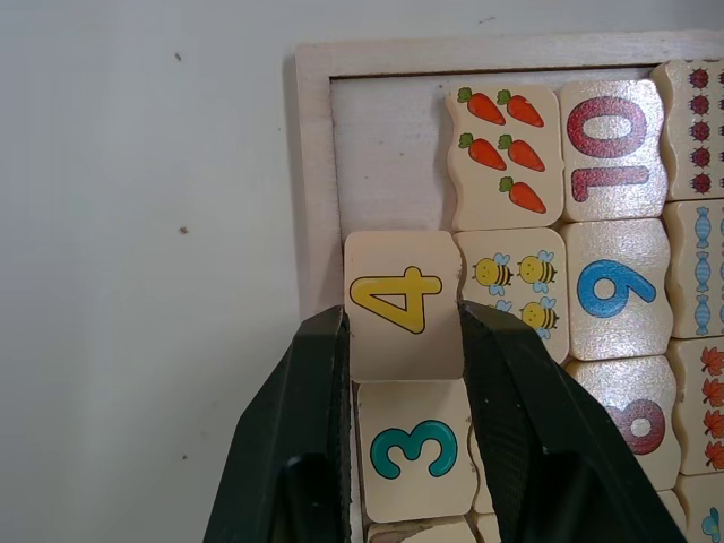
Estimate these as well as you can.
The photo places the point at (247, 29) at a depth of 10.8 cm.
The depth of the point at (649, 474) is 11.2 cm.
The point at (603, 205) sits 11.1 cm from the camera.
